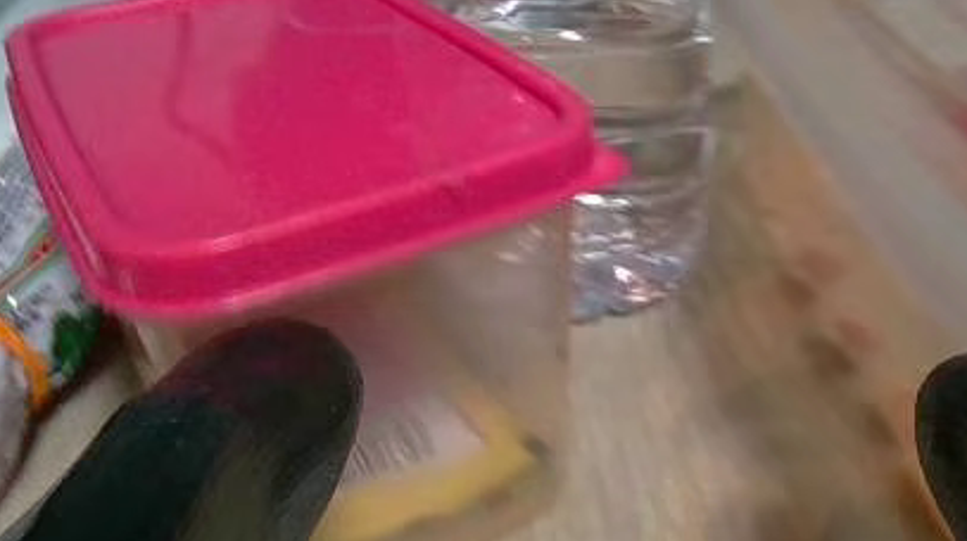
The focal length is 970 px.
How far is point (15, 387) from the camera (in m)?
0.159
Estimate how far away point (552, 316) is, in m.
0.146
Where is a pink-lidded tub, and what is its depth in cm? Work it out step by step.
Location: (295, 145)
Endpoints: (118, 312), (598, 143)
Span in pixels = sqrt((598 - 118)^2 + (312 - 143)^2) = 509 px
Physical span: about 6.1 cm
Distance from the camera = focal length * physical span / span in pixels = 970 * 6.1 / 509 = 11.6 cm
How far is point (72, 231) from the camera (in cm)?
11.0
